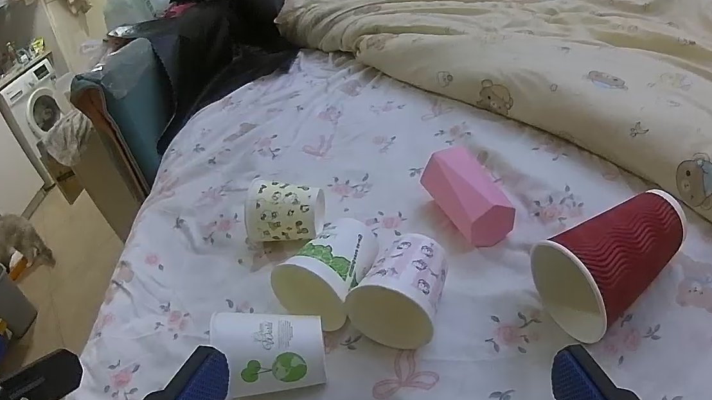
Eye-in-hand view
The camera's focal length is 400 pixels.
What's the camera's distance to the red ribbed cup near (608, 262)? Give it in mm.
about 237 millimeters
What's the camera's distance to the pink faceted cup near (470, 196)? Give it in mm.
about 353 millimeters
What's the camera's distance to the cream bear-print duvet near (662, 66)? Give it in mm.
about 438 millimeters
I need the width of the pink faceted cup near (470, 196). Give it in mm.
about 57 millimeters
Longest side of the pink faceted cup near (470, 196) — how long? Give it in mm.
about 110 millimeters
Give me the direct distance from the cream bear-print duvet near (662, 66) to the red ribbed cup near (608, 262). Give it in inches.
about 16 inches
